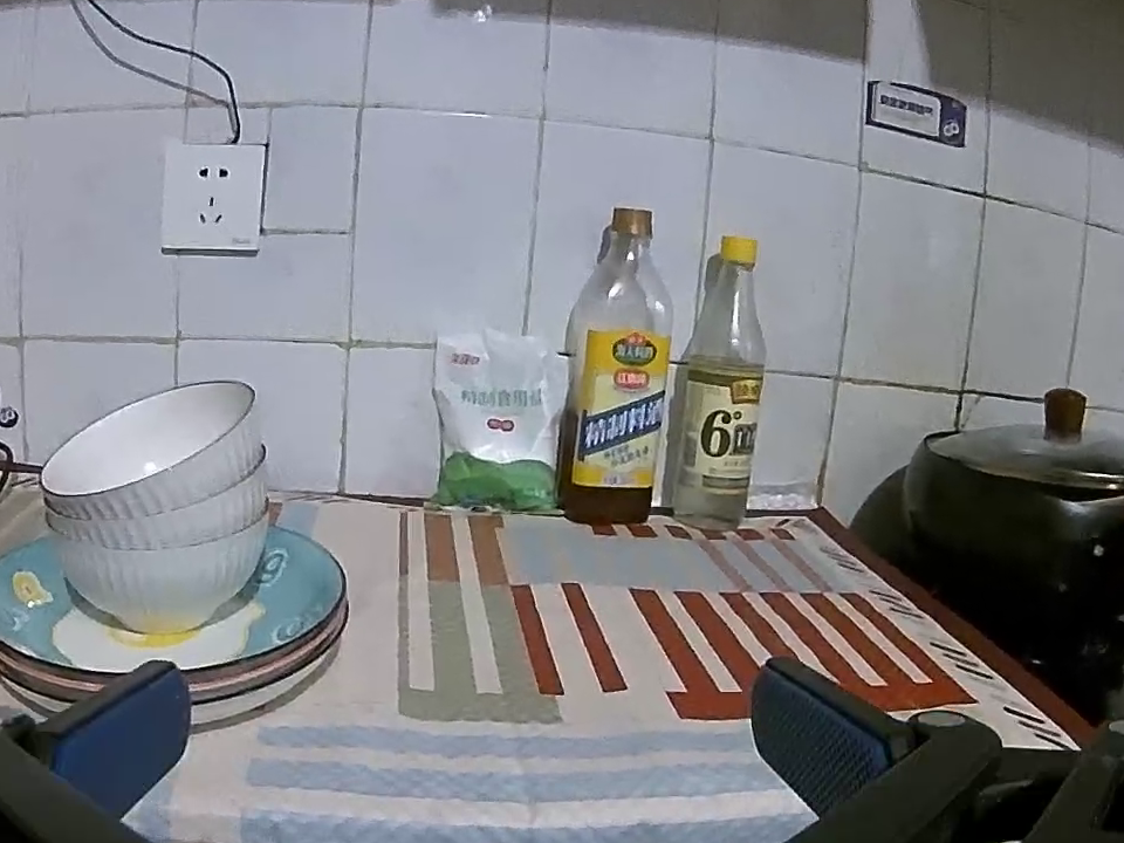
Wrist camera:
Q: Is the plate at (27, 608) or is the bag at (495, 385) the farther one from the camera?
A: the bag
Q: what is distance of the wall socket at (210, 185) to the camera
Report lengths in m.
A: 0.690 metres
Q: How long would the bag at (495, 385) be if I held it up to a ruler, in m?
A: 0.149 metres
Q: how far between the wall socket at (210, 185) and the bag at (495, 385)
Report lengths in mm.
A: 299 millimetres
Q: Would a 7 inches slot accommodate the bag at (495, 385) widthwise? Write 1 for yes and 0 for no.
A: 1
